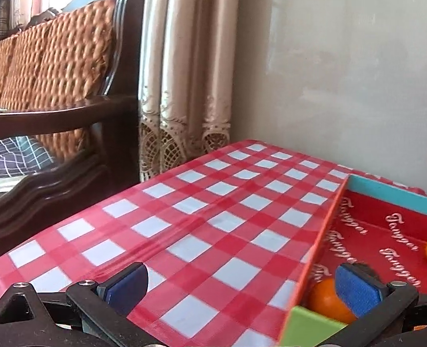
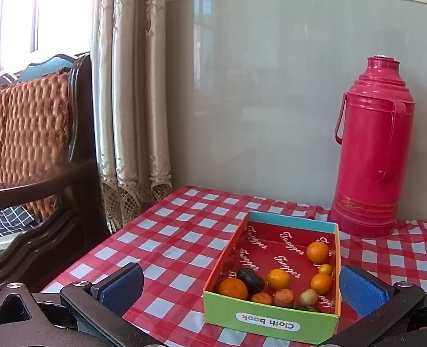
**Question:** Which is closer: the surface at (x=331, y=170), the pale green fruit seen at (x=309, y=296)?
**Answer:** The pale green fruit seen at (x=309, y=296).

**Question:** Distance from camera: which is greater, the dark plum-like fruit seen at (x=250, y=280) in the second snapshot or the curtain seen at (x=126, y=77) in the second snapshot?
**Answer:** The curtain.

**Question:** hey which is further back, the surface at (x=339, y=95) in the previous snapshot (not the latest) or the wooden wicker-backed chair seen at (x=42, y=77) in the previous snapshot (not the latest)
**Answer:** The wooden wicker-backed chair seen at (x=42, y=77) in the previous snapshot (not the latest).

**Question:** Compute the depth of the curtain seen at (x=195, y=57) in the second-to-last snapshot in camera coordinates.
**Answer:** About 23.0 inches.

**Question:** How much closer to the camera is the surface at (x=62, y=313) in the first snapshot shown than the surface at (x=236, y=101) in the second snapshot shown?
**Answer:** 26.2 inches.

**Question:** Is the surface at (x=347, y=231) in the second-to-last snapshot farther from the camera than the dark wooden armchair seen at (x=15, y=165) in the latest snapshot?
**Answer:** No.

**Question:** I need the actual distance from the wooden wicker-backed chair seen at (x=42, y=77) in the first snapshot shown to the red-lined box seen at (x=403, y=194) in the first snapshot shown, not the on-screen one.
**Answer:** About 41.8 inches.

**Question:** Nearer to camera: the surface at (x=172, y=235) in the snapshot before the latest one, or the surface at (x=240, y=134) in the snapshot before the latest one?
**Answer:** The surface at (x=172, y=235) in the snapshot before the latest one.

